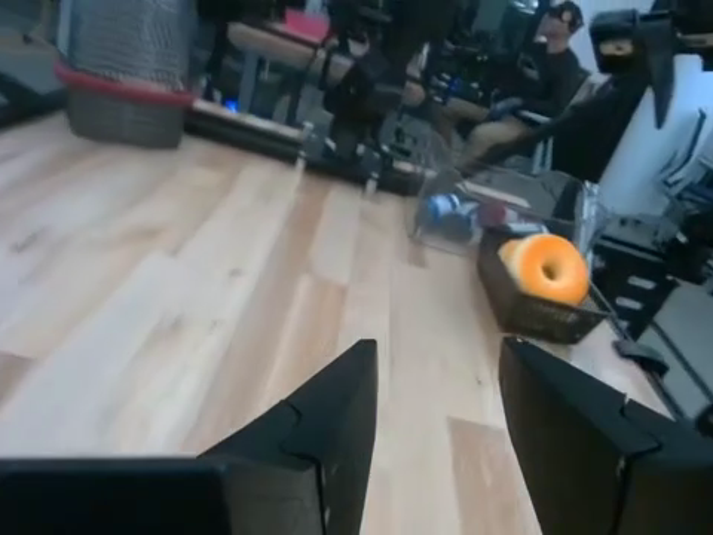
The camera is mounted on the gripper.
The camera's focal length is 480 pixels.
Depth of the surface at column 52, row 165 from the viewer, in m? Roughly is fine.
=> 0.52 m
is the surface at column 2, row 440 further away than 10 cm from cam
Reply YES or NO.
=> YES
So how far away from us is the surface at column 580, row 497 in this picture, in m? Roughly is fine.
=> 0.07 m
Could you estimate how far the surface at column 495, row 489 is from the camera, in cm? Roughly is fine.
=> 30 cm
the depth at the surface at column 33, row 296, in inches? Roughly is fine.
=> 14 in
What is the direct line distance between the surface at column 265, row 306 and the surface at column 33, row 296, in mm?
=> 159 mm
